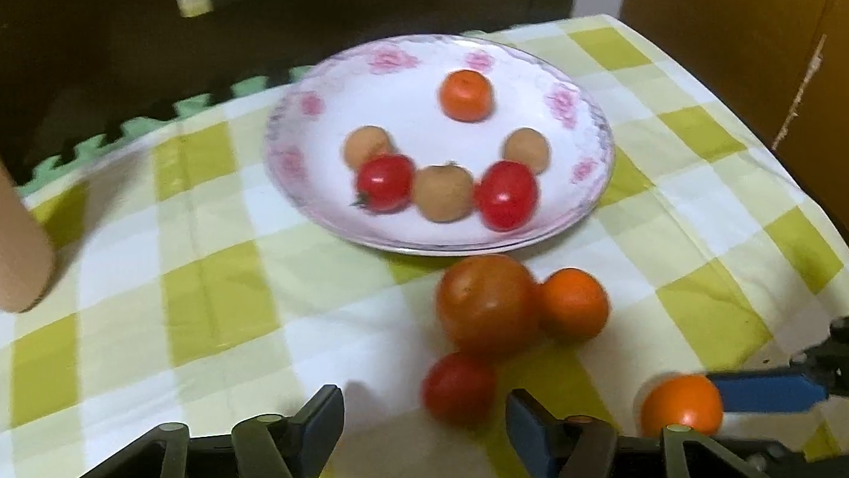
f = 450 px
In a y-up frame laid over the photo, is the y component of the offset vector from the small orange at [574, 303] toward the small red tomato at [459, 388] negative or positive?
negative
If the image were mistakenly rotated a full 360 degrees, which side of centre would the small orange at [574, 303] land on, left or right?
right
